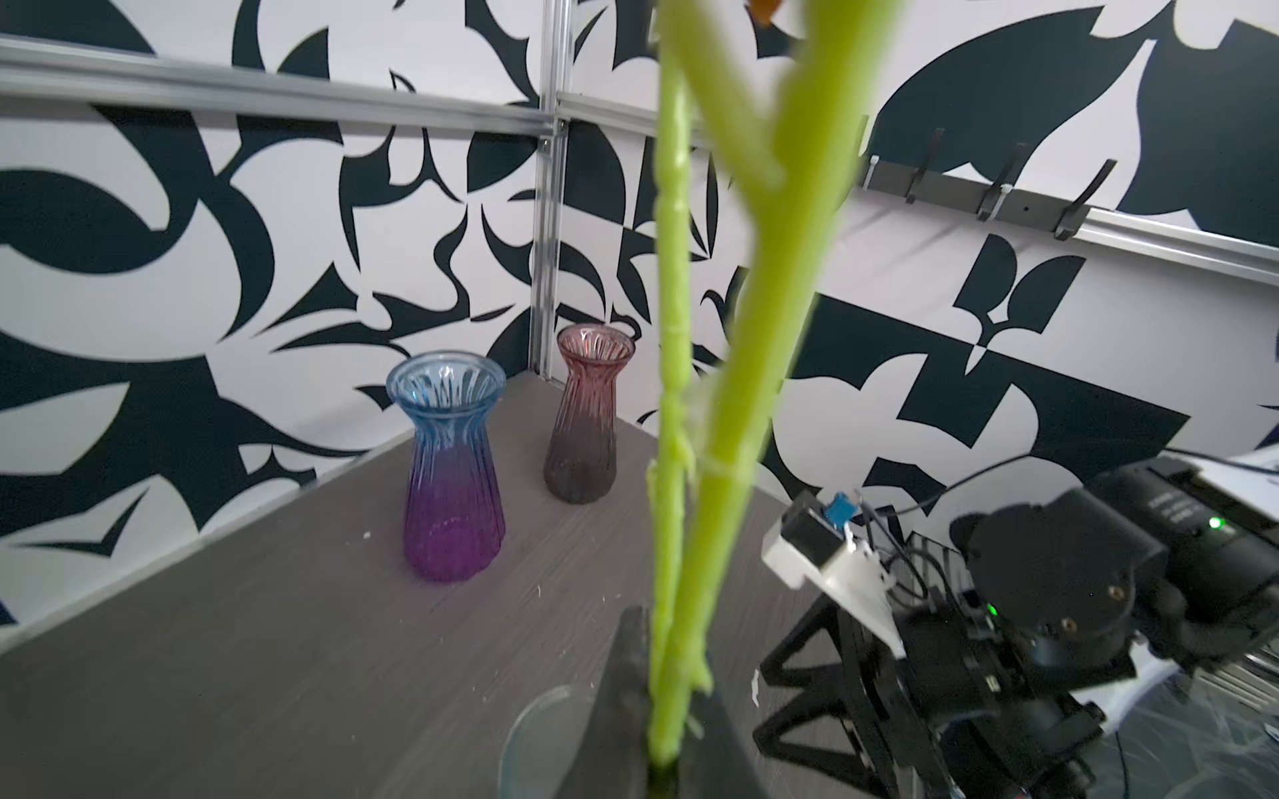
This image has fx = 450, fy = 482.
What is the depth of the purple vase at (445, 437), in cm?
45.4
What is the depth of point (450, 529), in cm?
45.9
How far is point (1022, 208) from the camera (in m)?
0.48
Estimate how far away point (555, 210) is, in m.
0.80
